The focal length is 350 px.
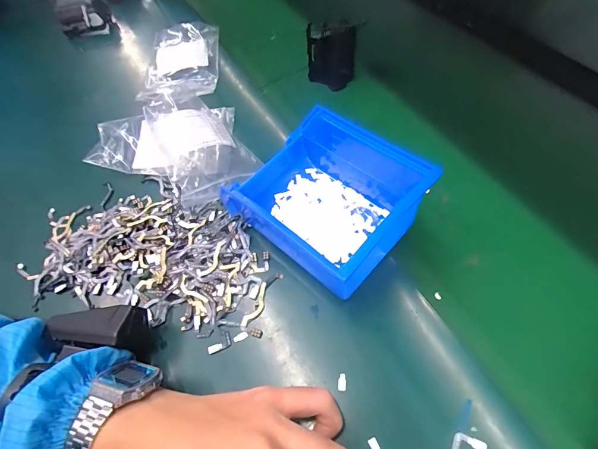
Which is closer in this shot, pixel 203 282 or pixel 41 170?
pixel 203 282

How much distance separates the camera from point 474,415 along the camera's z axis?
0.730 ft

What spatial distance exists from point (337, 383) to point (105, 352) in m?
0.159

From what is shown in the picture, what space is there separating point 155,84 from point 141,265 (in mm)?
266

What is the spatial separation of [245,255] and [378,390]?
14.6 centimetres

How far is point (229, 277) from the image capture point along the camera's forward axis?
0.961ft

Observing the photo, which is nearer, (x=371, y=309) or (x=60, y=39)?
(x=371, y=309)

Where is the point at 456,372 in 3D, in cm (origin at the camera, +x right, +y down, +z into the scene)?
(10.7, 10.1, 23.7)

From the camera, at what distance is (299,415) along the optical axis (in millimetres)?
205

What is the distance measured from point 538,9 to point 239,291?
71.3cm

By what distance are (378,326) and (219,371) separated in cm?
12.4

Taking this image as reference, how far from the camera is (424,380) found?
0.777 ft

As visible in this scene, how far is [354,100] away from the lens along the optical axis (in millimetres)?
441

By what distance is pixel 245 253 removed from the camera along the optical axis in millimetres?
300

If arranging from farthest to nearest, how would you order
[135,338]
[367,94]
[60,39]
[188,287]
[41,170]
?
[60,39], [41,170], [367,94], [188,287], [135,338]

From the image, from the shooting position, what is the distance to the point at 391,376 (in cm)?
24.1

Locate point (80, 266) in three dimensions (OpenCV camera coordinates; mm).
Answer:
(-199, 38, 318)

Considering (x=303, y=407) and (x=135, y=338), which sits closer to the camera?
(x=303, y=407)

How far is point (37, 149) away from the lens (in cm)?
48.4

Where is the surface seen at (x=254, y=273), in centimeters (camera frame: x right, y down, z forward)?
(-3.8, 4.2, 29.7)

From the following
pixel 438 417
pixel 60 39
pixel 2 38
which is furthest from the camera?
pixel 2 38

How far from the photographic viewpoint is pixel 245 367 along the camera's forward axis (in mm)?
257
